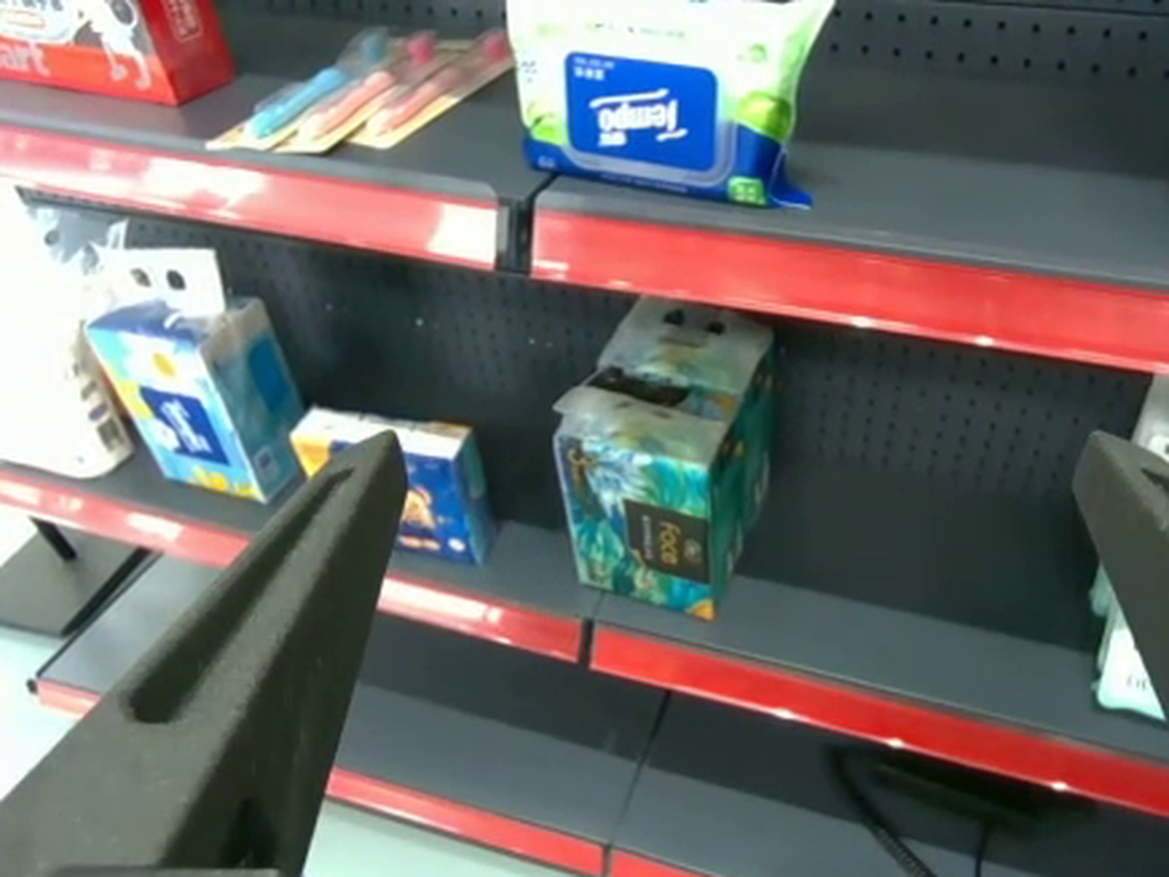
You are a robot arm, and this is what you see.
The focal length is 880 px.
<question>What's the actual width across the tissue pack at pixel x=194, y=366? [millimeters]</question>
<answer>142 mm</answer>
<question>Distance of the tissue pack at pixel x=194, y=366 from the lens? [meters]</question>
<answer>0.740 m</answer>
